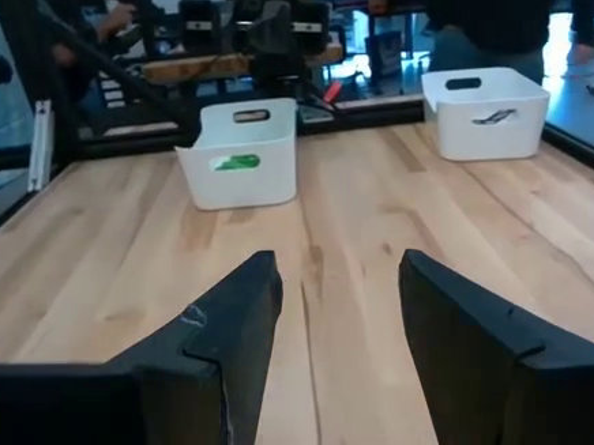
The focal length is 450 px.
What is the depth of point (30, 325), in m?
0.365
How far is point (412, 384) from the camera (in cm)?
27.8
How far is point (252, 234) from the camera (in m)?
0.468
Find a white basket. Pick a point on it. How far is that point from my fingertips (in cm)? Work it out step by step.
Where the fingertips would meet: at (346, 273), depth: about 10.9 cm
White basket: at (239, 163), depth: about 49.9 cm
Forward = object depth - fingertip depth = 49.9 - 10.9 = 39.0 cm
Right of the fingertips: about -8.3 cm
Down from the fingertips: about -5.6 cm
Total distance = sqrt(forward^2 + right^2 + down^2) = sqrt(39.0^2 + (-8.3)^2 + (-5.6)^2) = 40.3 cm
